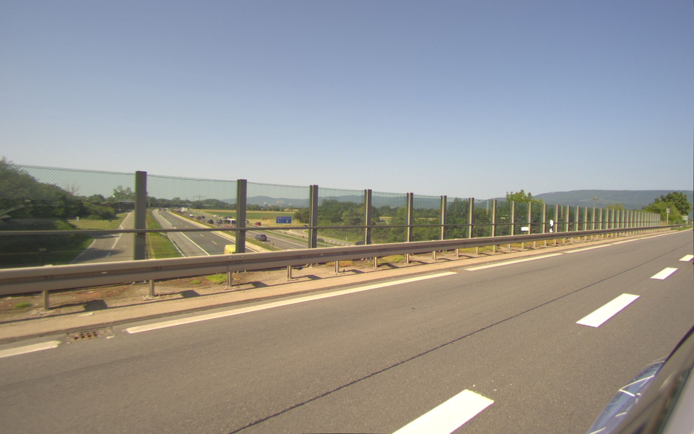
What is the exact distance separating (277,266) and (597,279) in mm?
7646

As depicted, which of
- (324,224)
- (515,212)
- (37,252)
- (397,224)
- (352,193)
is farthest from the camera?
(37,252)

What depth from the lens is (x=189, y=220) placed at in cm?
737

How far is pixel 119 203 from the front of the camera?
6504 mm

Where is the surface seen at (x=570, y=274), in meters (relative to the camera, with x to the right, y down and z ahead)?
(5.85, 1.52, 9.18)

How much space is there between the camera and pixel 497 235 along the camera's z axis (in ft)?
44.8

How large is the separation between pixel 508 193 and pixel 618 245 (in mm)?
51484

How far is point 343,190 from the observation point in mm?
10041

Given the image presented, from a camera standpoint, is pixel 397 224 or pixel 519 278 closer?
pixel 519 278

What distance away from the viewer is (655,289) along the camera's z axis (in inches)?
289

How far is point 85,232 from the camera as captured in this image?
597 centimetres

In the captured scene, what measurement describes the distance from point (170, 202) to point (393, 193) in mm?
6742

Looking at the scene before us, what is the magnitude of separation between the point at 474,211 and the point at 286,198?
8.80m

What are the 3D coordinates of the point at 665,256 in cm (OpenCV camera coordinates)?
(1244, 161, 1383)

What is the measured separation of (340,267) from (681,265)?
10.8 m

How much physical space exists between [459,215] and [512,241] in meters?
2.18

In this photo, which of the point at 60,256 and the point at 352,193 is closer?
the point at 60,256

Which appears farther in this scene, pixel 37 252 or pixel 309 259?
pixel 37 252

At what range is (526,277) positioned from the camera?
8589 mm

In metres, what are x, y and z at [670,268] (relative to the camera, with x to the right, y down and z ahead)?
(9.65, 1.57, 10.56)

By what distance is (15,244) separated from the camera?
38710mm

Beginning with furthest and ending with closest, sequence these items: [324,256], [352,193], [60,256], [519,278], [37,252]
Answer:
[37,252], [352,193], [519,278], [324,256], [60,256]

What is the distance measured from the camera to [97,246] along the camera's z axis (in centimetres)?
631
